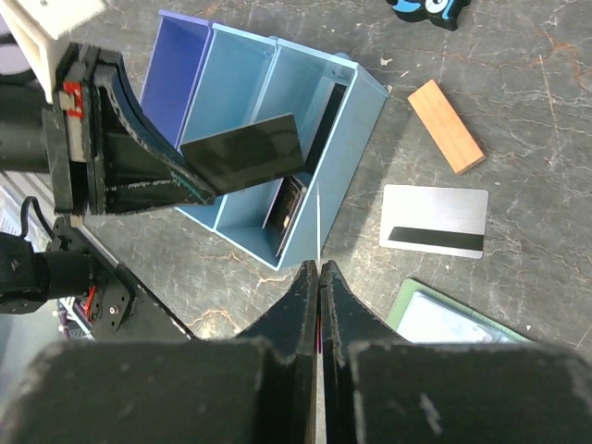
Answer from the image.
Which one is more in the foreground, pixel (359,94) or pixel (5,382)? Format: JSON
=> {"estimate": "pixel (359,94)"}
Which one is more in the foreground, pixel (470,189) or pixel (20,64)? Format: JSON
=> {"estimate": "pixel (470,189)"}
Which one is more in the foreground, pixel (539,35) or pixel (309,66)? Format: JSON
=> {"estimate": "pixel (539,35)"}
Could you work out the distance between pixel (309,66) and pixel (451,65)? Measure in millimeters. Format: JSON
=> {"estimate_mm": 119}
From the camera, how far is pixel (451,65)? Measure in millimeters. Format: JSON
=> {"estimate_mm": 314}
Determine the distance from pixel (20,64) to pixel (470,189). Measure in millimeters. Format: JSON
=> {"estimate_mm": 668}
